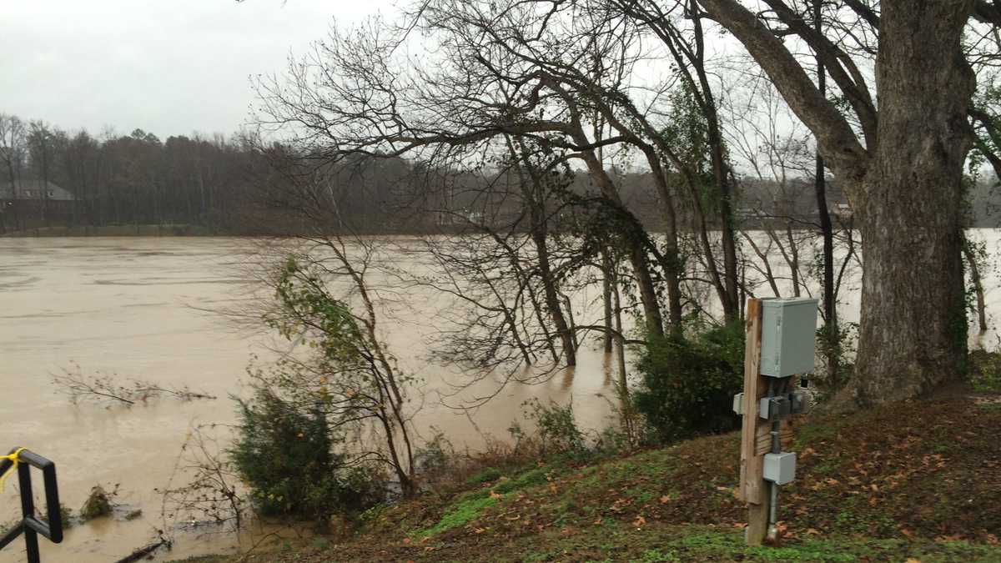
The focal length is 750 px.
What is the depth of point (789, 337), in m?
3.781
